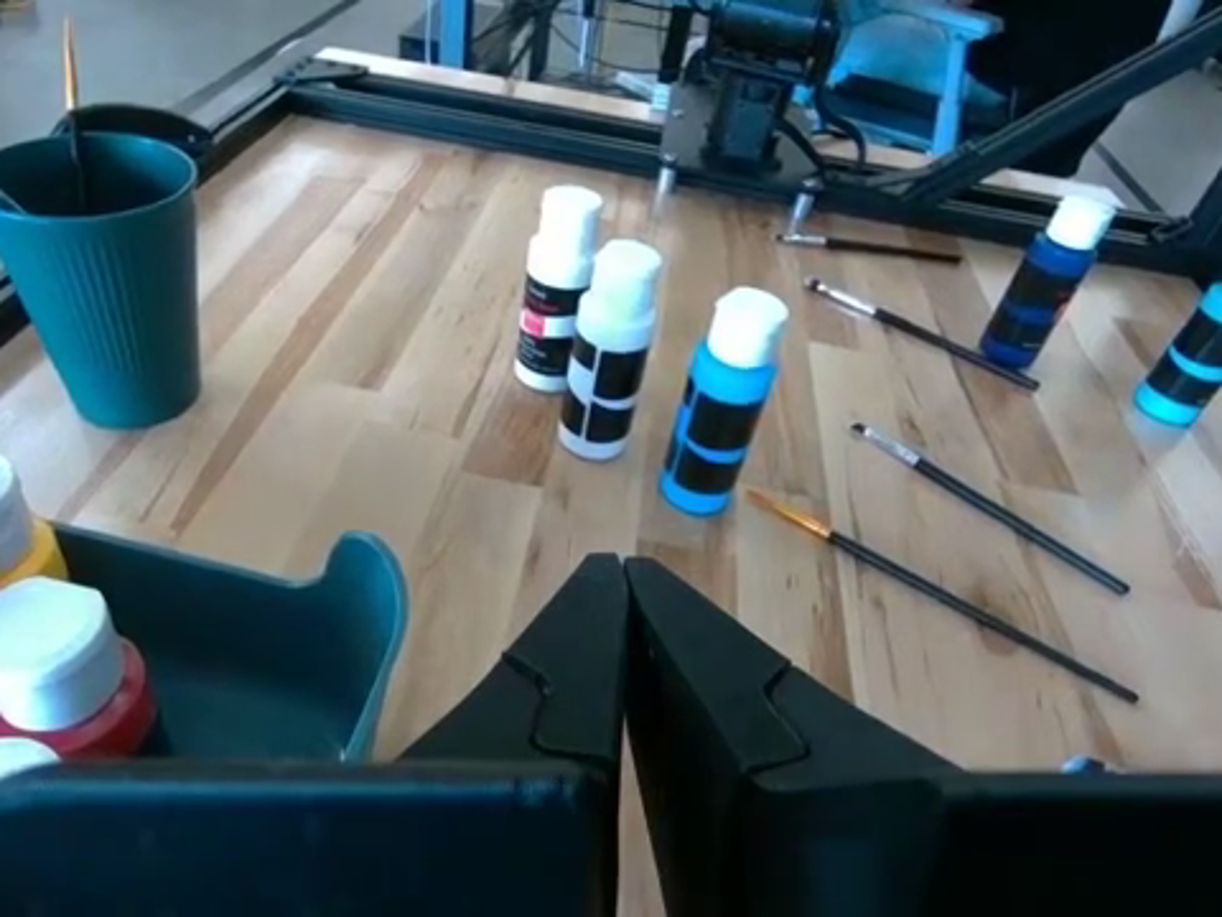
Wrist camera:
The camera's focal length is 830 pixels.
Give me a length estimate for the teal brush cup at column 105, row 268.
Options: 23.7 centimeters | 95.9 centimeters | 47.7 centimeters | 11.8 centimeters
11.8 centimeters

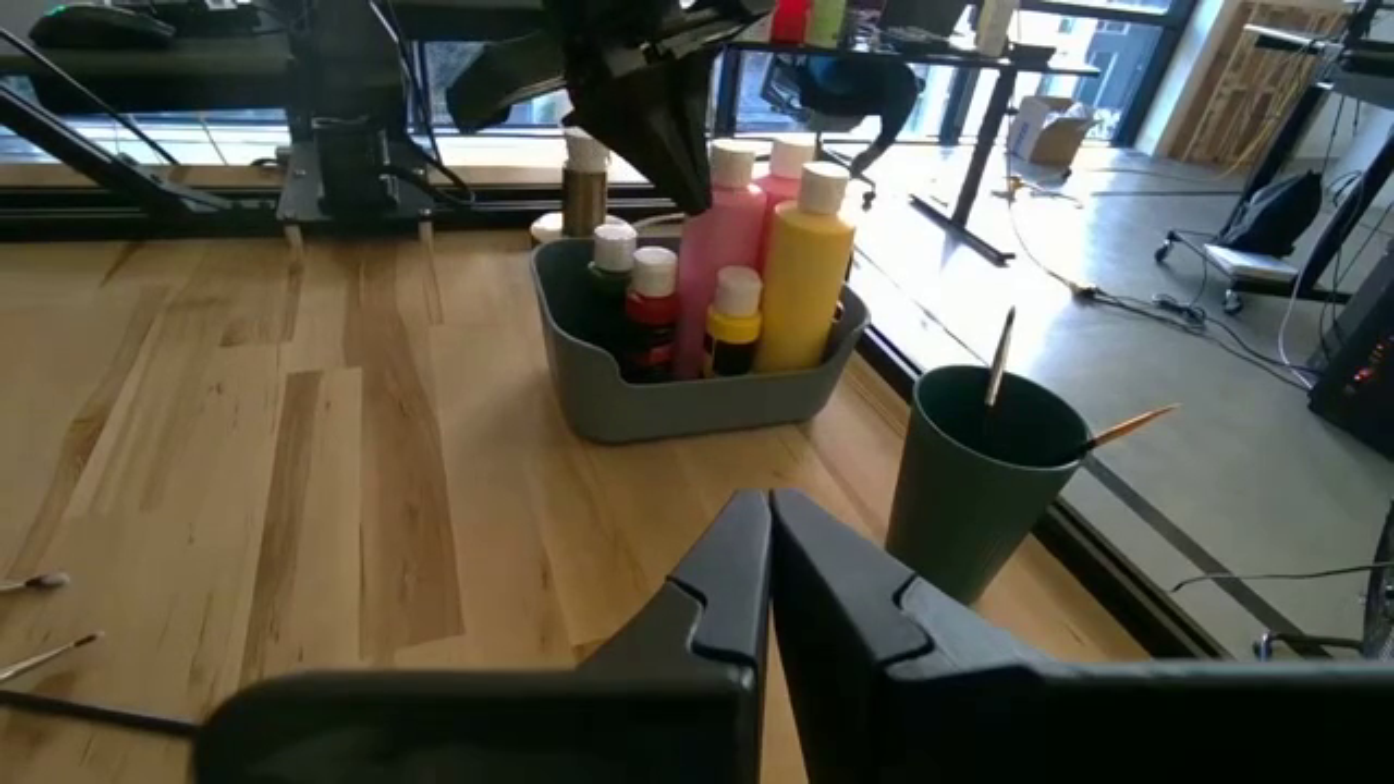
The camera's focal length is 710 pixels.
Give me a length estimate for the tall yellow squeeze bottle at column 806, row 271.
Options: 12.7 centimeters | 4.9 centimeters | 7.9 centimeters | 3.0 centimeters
12.7 centimeters

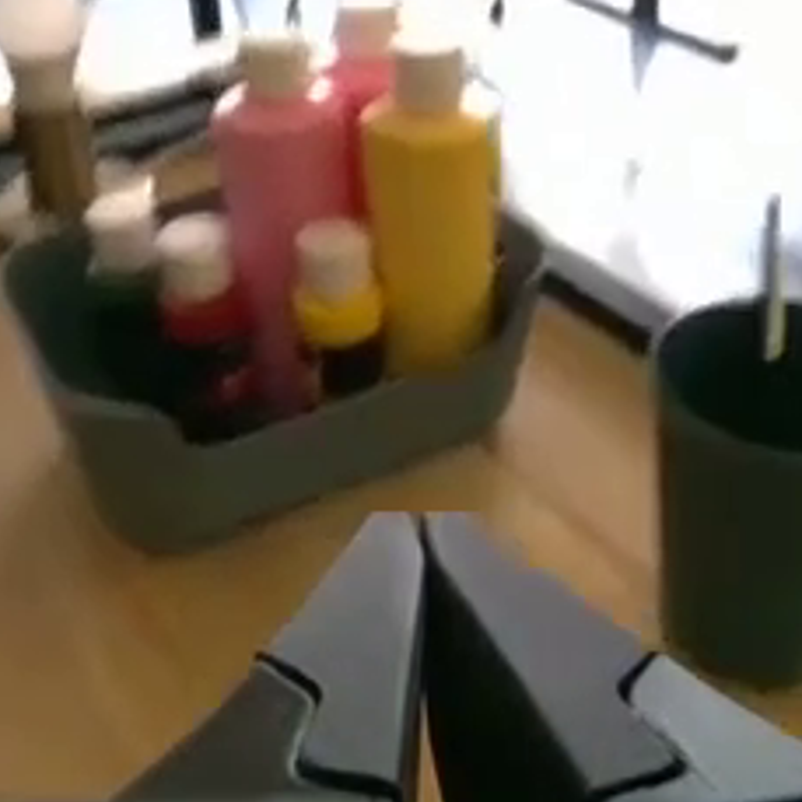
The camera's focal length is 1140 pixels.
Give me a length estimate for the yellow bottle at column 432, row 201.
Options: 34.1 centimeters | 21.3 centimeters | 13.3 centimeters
13.3 centimeters

